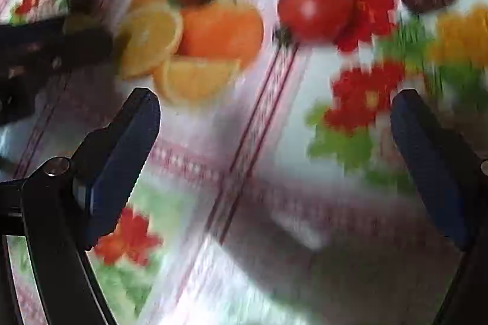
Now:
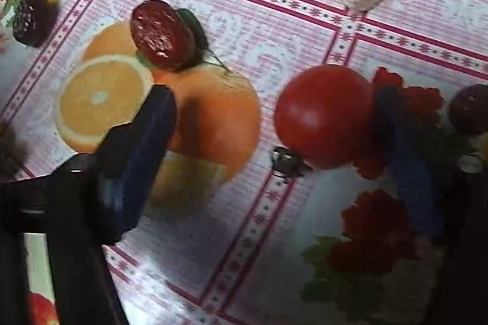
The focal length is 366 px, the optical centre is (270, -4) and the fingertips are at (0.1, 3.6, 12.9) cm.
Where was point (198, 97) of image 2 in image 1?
[216, 20]
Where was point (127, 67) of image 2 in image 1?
[160, 12]
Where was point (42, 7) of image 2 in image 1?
out of view
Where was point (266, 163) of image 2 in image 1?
[270, 53]
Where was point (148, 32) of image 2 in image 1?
out of view
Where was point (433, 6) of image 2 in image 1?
out of view
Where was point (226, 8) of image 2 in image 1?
out of view
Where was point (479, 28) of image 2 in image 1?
out of view
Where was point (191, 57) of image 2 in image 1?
out of view
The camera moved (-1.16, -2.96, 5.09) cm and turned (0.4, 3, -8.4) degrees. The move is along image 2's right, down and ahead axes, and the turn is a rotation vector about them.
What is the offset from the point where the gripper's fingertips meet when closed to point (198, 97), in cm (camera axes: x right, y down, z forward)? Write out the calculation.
In image 1: (216, 20)
Lens distortion: small
With the camera's turn undone = (216, 20) rotated by (-0.4, -3, 8.4) degrees = (193, 13)
Shift in y = 13 - 97 = -84 px
Pixels from centre = 13 - (-4) = 17 px
Depth = (focal length × move down - pixels from centre × move ahead) / shift = (366 × (-2.96) - 17 × 5.09) / (-84) = (-1083.36 - 86.53) / (-84) = -1169.89 / (-84) = 13.9 cm
Right of the camera ≈ -2.9 cm
Down from the camera ≈ 4.0 cm
Offset = (right, down, depth) - fingertips = (-2.9, 4.0, 13.9) - (0.1, 3.6, 12.9) = (-3.0, 0.4, 1.0) cm
Would closing now pinch that exact spot? maybe
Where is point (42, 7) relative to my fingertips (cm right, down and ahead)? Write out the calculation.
In image 1: out of view, so can't triangulate
Estimated depth ≈ 15.3 cm
Right of the camera ≈ -11.1 cm
Down from the camera ≈ 0.6 cm
Offset = (right, down, depth) - fingertips = (-11.1, 0.6, 15.3) - (0.1, 3.6, 12.9) = (-11.2, -3.0, 2.4) cm
Would closing now pinch that exact spot? no
